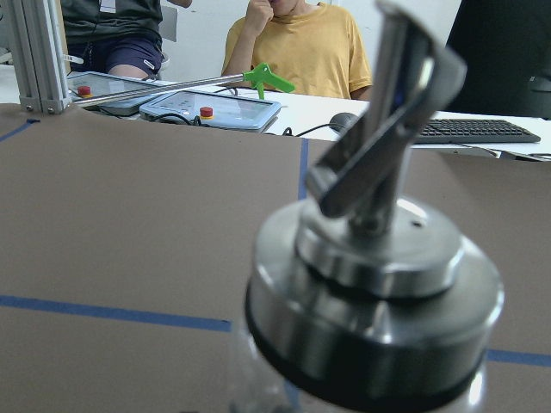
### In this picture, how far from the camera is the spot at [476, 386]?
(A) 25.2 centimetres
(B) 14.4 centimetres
(A)

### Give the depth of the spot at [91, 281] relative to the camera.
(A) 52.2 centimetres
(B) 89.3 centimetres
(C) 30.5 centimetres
(C)

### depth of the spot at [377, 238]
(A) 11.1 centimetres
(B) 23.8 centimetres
(A)

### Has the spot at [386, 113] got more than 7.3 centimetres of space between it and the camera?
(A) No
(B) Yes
(B)

